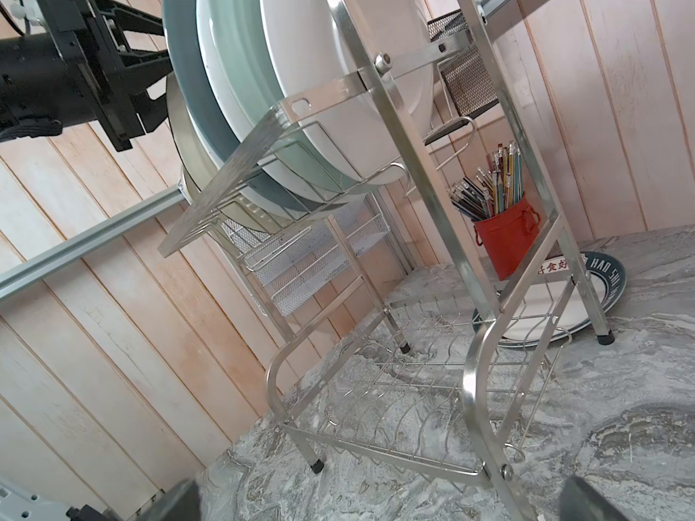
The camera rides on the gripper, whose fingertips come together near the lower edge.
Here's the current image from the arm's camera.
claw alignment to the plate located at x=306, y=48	Left by 3.9 cm; up by 10.8 cm.
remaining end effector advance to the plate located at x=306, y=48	19.4 cm.
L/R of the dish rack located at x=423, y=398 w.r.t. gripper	Right.
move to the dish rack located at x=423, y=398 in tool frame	Right by 6.6 cm; down by 26.3 cm; forward by 32.2 cm.
